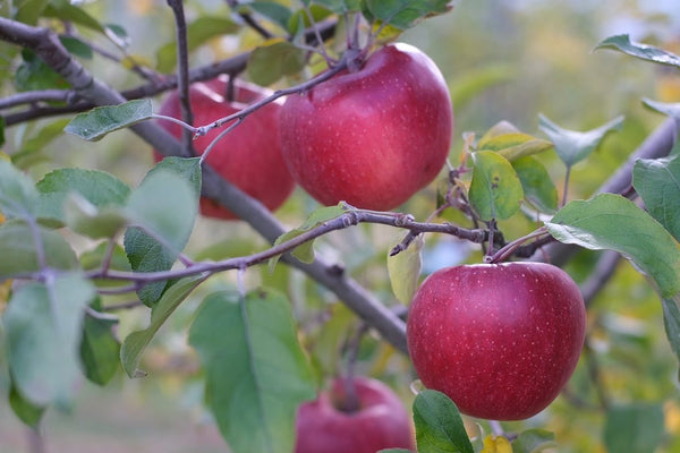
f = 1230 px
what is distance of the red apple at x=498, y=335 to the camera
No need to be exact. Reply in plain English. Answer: 60 cm or so.
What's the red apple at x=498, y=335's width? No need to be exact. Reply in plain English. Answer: Best guess: 8 cm.
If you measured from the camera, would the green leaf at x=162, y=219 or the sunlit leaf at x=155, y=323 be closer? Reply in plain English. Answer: I'd say the green leaf.
